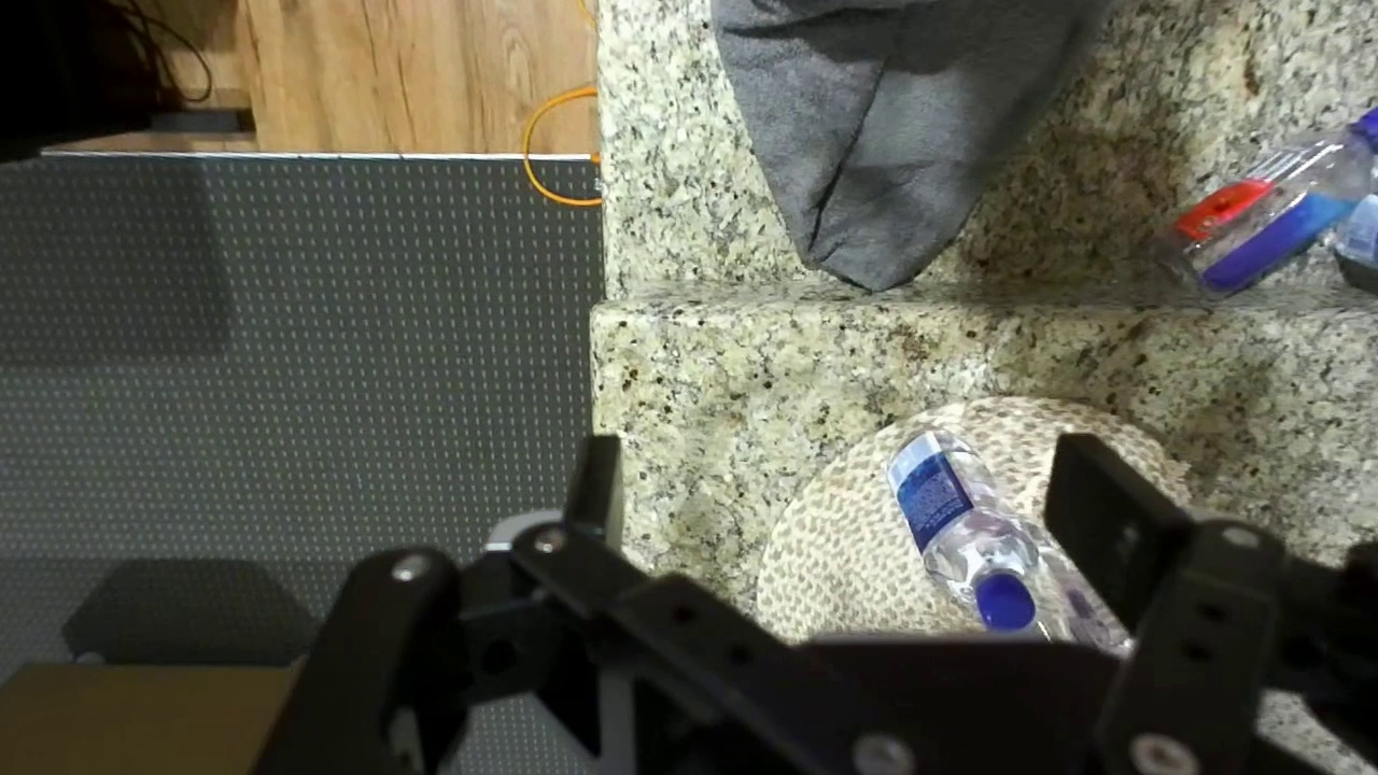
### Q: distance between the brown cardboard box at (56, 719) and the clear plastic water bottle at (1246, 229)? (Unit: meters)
Approximately 2.285 metres

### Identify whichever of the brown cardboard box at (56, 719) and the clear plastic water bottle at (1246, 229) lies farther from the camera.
The brown cardboard box

